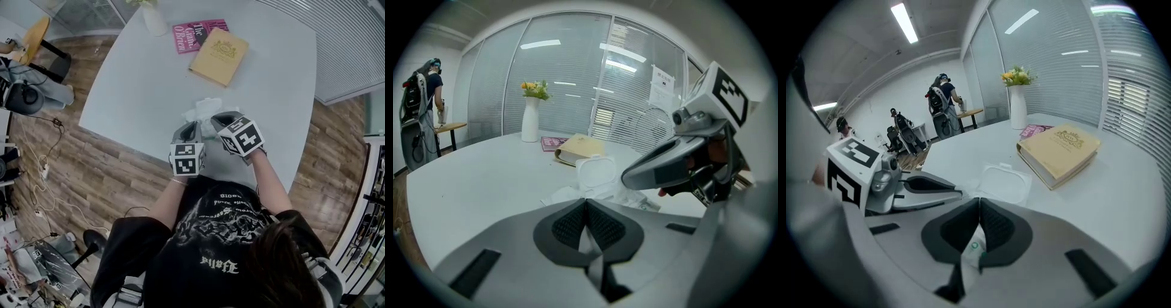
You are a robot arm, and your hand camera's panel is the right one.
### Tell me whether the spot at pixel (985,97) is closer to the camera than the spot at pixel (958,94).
Yes.

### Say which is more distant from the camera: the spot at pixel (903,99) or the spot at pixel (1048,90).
That would be the spot at pixel (903,99).

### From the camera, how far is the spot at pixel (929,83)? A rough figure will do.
About 2.5 m.

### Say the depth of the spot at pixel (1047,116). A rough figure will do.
Depth: 0.6 m.

